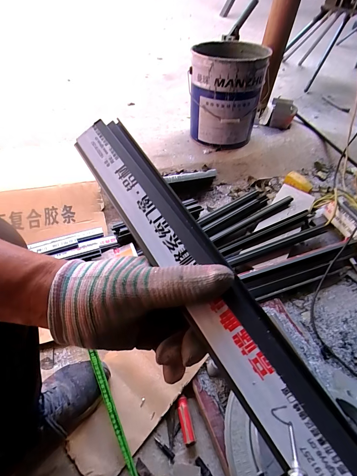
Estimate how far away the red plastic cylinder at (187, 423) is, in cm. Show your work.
Opposite edges: (180, 396), (190, 445)
Actual size ≈ 10.9 cm
Apparent size = √((190 − 180)² + (445 − 396)²) = 50 px
Focal length ≈ 260 px
Depth = focal length × actual size ÷ apparent size = 260 × 10.9 ÷ 50 = 56.7 cm
